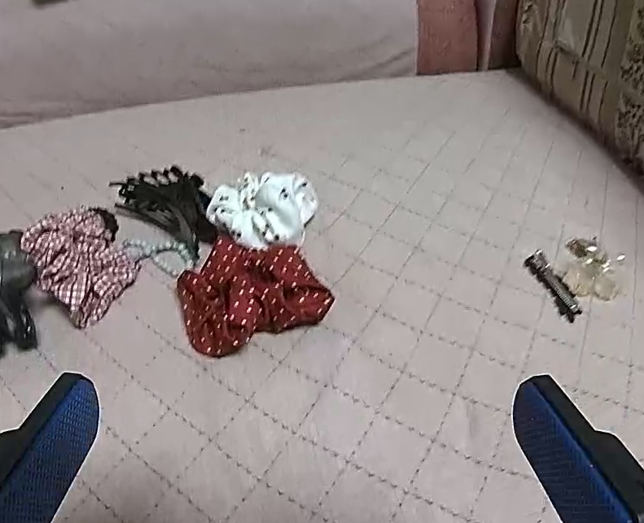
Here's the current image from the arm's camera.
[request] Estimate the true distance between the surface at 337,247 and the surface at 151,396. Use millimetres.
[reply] 173 millimeters
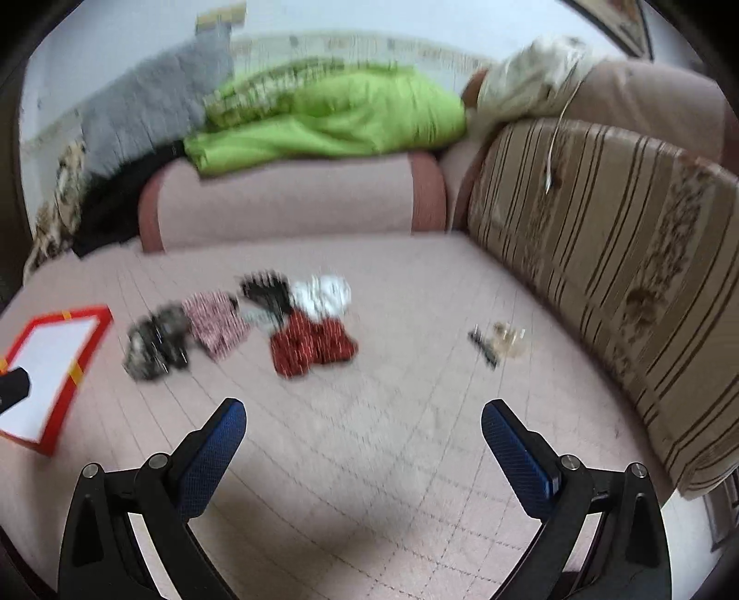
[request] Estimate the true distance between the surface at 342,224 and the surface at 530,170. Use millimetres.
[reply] 432 millimeters
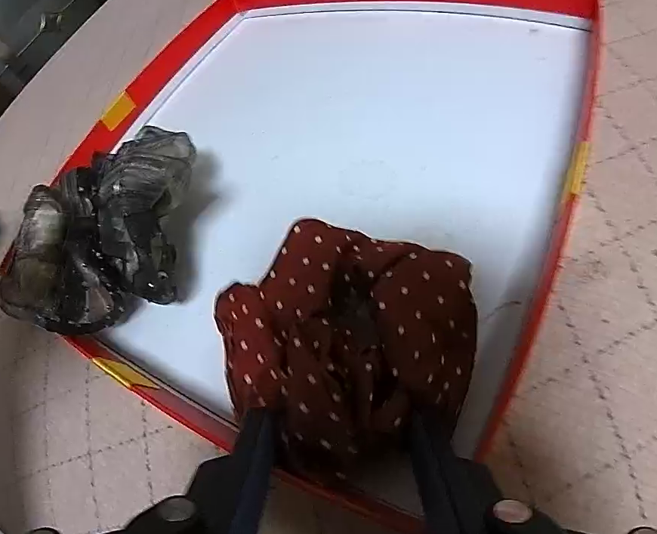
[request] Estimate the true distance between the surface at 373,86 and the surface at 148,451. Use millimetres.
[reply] 202 millimeters
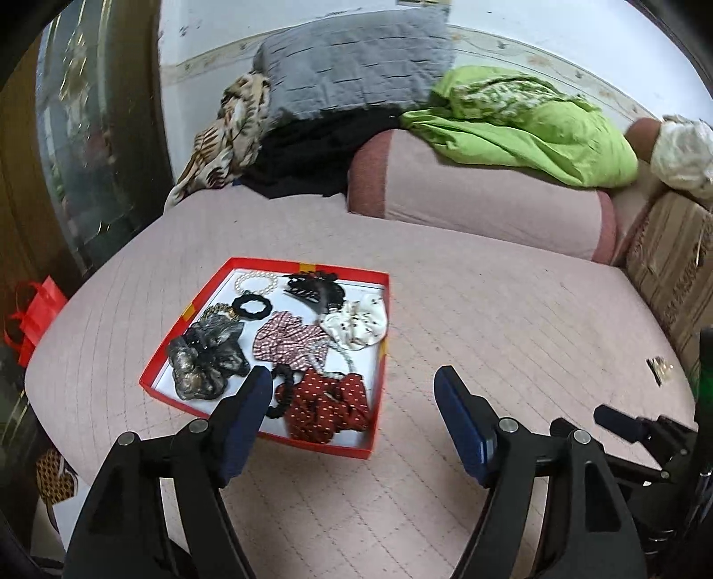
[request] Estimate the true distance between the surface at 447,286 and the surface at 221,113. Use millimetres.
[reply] 890 millimeters
